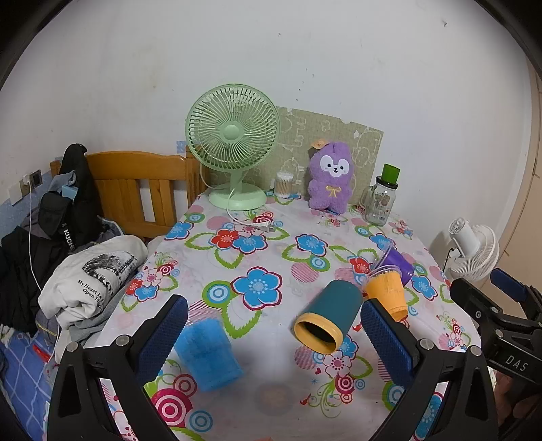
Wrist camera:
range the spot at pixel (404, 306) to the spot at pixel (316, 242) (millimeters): 250
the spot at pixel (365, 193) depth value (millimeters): 671
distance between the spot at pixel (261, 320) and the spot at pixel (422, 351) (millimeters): 253
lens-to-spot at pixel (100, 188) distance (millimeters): 651
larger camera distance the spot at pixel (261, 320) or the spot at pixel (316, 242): spot at pixel (316, 242)
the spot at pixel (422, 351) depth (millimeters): 57
